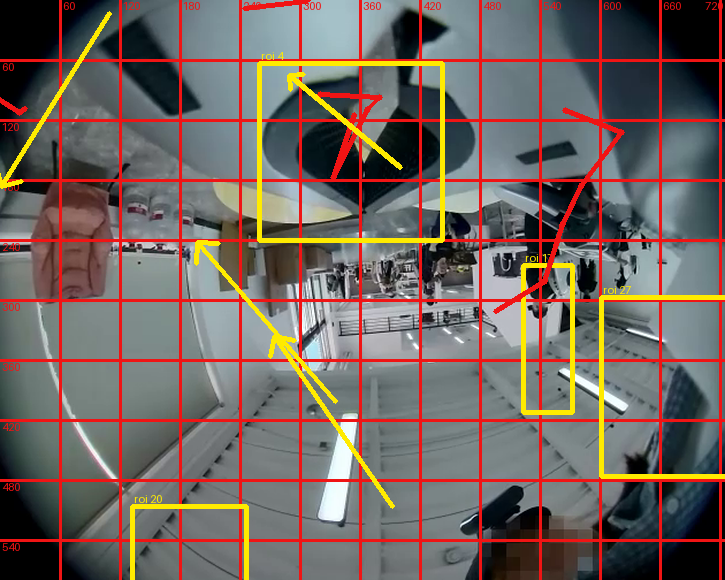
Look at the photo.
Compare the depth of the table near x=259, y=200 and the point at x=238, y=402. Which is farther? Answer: The point at x=238, y=402.
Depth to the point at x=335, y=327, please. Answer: 5.33 m.
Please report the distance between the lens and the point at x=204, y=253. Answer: 1.75 m.
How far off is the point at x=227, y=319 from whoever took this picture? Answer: 2.08 m.
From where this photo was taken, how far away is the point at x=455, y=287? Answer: 5.25 m.
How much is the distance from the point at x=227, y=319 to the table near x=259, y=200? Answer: 2.29 m.
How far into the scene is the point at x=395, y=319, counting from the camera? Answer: 5.16 m.
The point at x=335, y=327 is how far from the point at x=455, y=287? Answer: 4.04 m.
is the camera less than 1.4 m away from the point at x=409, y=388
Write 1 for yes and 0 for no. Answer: 0
